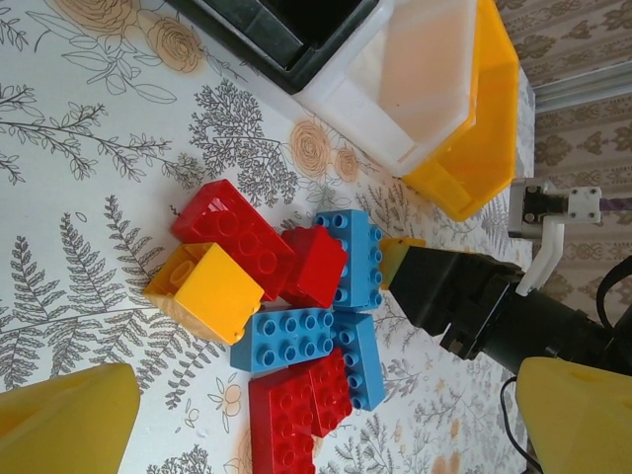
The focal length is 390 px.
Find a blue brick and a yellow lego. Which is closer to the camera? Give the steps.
Blue brick: pixel (279, 338), depth ≈ 21.7 cm
Yellow lego: pixel (200, 286), depth ≈ 16.8 cm
Compare the depths: 16.8 < 21.7
Closer to the camera: yellow lego
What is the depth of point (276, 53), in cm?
20.2
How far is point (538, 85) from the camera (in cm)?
78.6
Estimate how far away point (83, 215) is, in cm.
16.2
